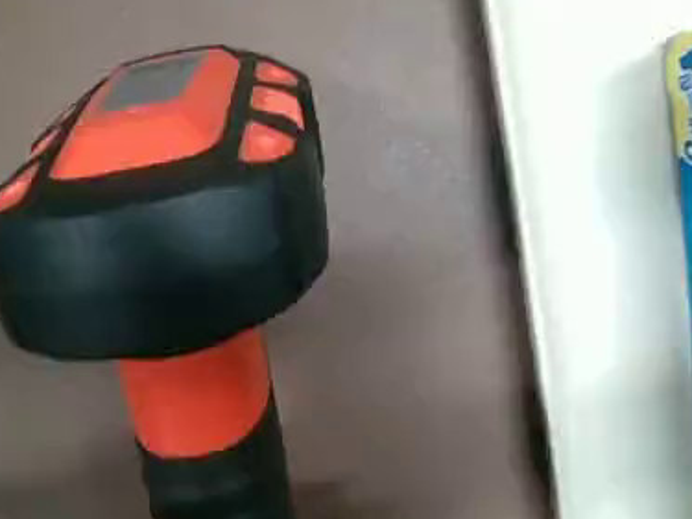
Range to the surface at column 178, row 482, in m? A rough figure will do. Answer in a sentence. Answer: The surface at column 178, row 482 lies at roughly 0.14 m from the camera.
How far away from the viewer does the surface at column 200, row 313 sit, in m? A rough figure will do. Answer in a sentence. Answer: From the viewpoint of this photo, the surface at column 200, row 313 is 0.12 m away.
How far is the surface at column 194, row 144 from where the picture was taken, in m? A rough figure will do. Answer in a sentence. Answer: The surface at column 194, row 144 lies at roughly 0.13 m from the camera.
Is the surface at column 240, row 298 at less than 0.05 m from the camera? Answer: No
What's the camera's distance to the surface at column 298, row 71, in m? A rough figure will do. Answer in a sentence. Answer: Along the camera's viewing axis, the surface at column 298, row 71 is 0.19 m out.
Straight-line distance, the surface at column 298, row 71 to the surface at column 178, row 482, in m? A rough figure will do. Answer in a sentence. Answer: In the real scene, the surface at column 298, row 71 and the surface at column 178, row 482 are separated by 0.11 m, point to point.
